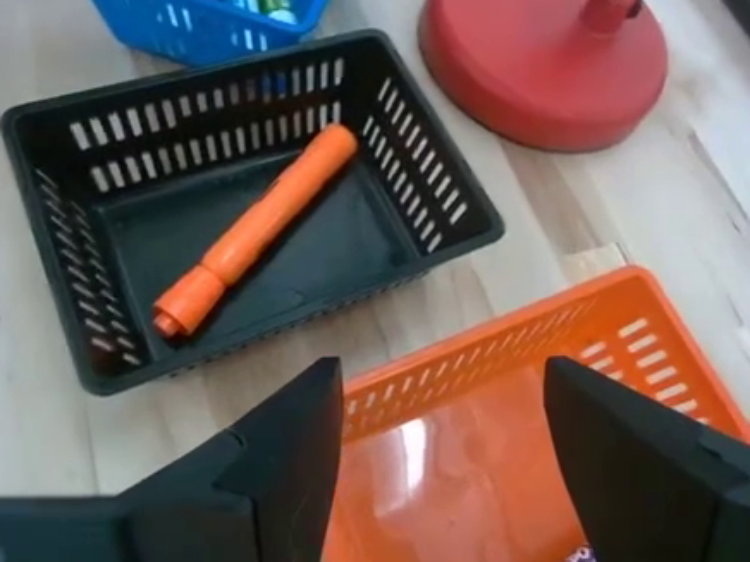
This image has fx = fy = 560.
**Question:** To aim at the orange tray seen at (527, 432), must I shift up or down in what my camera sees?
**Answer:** down

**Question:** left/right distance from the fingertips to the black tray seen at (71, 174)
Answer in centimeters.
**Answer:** left 14.0

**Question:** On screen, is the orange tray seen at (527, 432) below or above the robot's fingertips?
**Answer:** below

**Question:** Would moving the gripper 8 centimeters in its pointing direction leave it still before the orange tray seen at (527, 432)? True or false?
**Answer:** true

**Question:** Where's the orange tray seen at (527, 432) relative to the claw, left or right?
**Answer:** right

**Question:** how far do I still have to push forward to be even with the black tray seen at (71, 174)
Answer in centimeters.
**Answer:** 12.7

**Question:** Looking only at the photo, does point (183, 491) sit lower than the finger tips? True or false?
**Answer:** true

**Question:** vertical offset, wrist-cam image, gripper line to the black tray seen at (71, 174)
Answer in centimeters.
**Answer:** up 1.7

